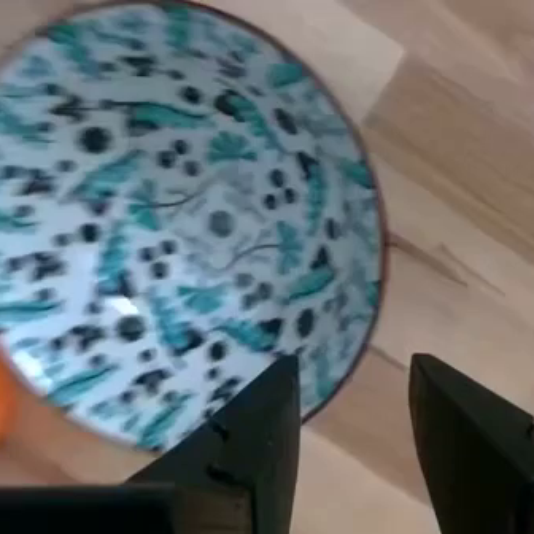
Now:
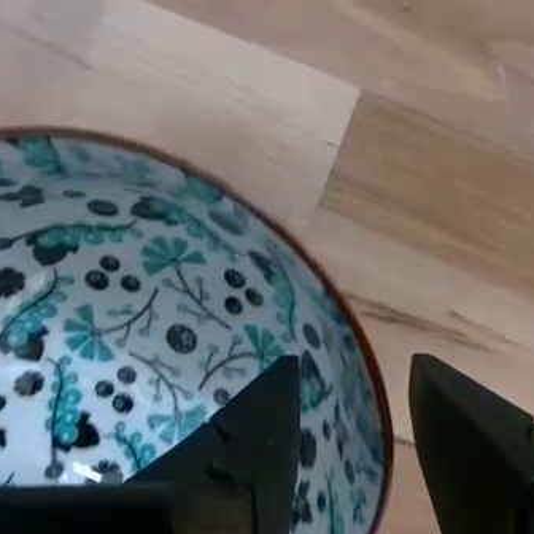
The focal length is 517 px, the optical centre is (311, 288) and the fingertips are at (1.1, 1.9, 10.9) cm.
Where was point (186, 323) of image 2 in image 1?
[228, 211]
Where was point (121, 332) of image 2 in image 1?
[173, 209]
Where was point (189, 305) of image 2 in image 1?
[234, 197]
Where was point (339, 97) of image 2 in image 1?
[387, 54]
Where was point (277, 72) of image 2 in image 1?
[343, 24]
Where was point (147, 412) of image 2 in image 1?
[177, 282]
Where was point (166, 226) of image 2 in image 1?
[234, 122]
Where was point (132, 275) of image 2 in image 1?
[196, 162]
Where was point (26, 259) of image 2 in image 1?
[119, 126]
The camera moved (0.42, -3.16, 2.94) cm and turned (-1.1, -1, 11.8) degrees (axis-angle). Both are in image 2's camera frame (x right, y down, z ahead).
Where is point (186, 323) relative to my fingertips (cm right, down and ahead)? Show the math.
In image 1: (228, 211)
Lens distortion: small
Corrected for the turn = (228, 211) rotated by (1.1, 1, -11.8) degrees = (222, 219)
Shift in y = 219 - 323 = -104 px
Pixels from centre = 219 - 288 = -69 px
Depth = (focal length * move down - pixels from centre * move ahead) / shift = (517 * (-3.16) - (-69) * 2.94) / (-104) = (-1633.72 - (-202.86)) / (-104) = -1430.86 / (-104) = 13.8 cm
Right of the camera = (x - centre x) * depth / focal length = (186 - 311) * 13.8 / 517 = -3.3 cm
Down from the camera = (y - centre y) * depth / focal length = (323 - 288) * 13.8 / 517 = 0.9 cm
Offset = (right, down, depth) - fingertips = (-3.3, 0.9, 13.8) - (1.1, 1.9, 10.9) = (-4.4, -1.0, 2.9) cm
Would closing now pinch that exact spot? no
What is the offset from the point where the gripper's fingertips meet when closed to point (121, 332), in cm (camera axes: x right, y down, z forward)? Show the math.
In image 1: (173, 209)
Lens distortion: small
Corrected for the turn = (173, 209) rotated by (1.1, 1, -11.8) degrees = (168, 228)
Shift in y = 228 - 332 = -104 px
Pixels from centre = 228 - 288 = -60 px
Depth = (focal length * move down - pixels from centre * move ahead) / shift = (517 * (-3.16) - (-60) * 2.94) / (-104) = (-1633.72 - (-176.4)) / (-104) = -1457.32 / (-104) = 14.0 cm
Right of the camera = (x - centre x) * depth / focal length = (121 - 311) * 14.0 / 517 = -5.1 cm
Down from the camera = (y - centre y) * depth / focal length = (332 - 288) * 14.0 / 517 = 1.2 cm
Offset = (right, down, depth) - fingertips = (-5.1, 1.2, 14.0) - (1.1, 1.9, 10.9) = (-6.2, -0.7, 3.1) cm
Would closing now pinch that exact spot? no
